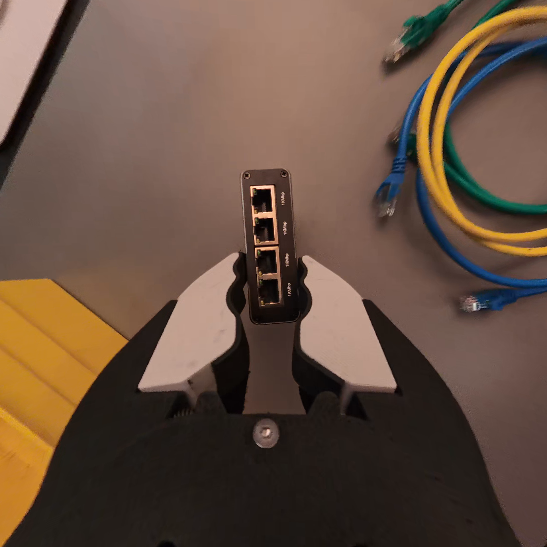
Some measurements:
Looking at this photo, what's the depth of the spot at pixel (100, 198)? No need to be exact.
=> Approximately 20 centimeters.
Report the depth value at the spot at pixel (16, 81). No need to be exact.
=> Roughly 19 centimeters.
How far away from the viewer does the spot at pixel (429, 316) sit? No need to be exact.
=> It's roughly 19 centimeters from the lens.
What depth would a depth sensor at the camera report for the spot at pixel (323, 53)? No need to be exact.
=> The depth is 17 centimeters.
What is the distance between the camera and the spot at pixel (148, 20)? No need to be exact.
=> Depth: 18 centimeters.
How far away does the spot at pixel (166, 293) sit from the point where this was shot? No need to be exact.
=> The spot at pixel (166, 293) sits about 21 centimeters away.
